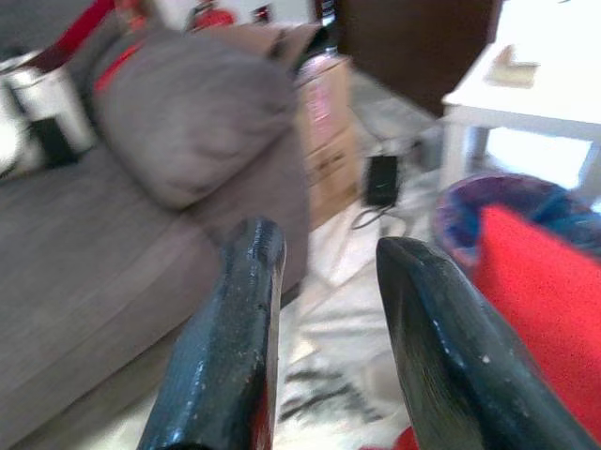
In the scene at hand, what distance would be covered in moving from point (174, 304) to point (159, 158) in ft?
0.775

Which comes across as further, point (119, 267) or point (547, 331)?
point (119, 267)

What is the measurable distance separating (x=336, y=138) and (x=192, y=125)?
1.633 feet

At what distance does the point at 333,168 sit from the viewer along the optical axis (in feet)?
3.310

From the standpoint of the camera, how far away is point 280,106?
56.5 centimetres

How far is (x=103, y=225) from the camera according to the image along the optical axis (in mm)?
581

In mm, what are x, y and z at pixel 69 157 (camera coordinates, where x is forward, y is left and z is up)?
(735, 449, 127)

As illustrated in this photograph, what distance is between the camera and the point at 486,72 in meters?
0.849

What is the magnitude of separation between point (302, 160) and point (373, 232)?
0.420m

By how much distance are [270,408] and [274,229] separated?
43 millimetres

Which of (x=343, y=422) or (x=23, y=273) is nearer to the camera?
(x=23, y=273)

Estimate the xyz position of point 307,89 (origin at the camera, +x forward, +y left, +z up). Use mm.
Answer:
(842, -10, 295)

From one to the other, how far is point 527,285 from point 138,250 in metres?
0.499

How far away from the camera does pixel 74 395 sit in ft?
1.957

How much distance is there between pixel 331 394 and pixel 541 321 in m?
0.531

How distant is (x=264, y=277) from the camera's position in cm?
7.0

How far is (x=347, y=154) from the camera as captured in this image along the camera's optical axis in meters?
1.020

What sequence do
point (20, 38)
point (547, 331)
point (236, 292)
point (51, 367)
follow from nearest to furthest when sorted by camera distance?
point (236, 292)
point (547, 331)
point (51, 367)
point (20, 38)

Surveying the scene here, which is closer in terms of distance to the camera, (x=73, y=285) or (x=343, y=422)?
(x=73, y=285)

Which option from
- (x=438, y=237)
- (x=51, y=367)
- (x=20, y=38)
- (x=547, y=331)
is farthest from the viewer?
(x=20, y=38)

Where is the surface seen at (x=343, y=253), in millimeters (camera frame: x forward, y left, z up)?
(1008, -105, -78)

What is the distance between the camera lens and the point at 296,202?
0.734 m

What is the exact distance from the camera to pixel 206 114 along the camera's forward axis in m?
0.536
